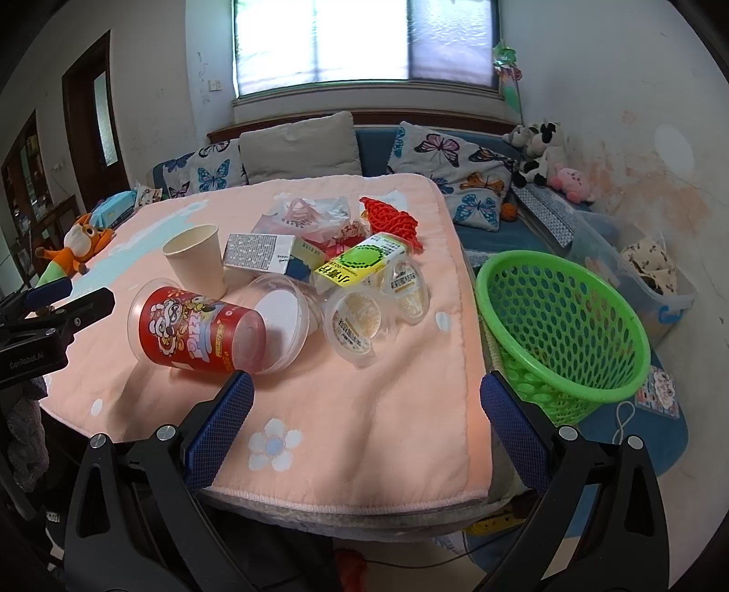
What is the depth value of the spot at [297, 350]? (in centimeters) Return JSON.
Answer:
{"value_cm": 22.3}
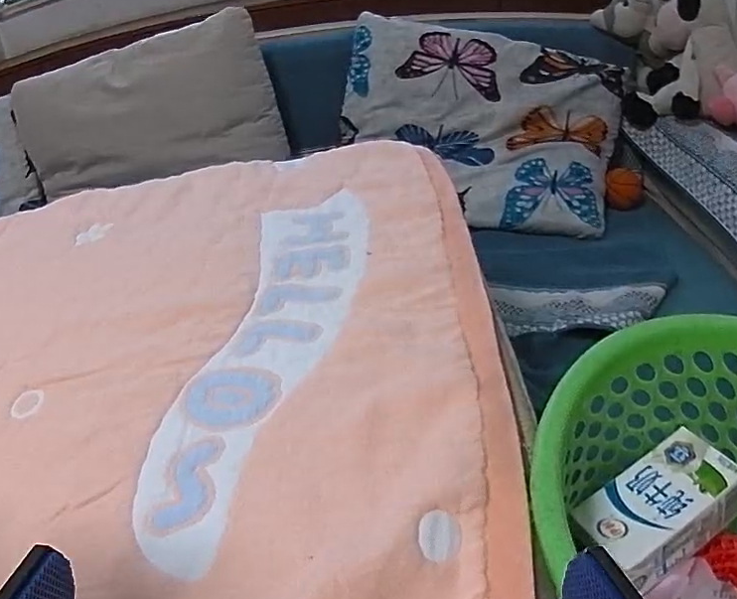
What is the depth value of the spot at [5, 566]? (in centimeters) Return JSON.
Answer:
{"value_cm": 24.3}
